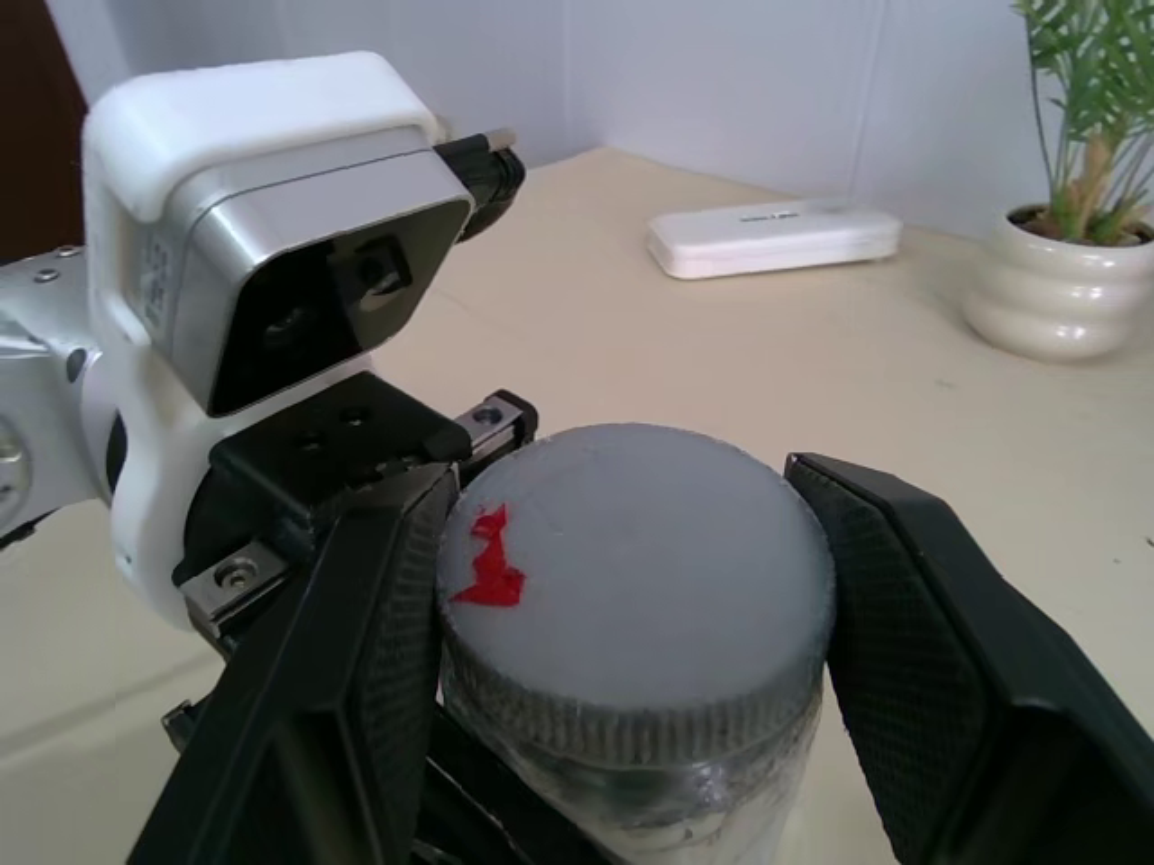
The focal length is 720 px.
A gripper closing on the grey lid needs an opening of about 4.5 centimeters.
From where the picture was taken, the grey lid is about 8.3 centimeters away.
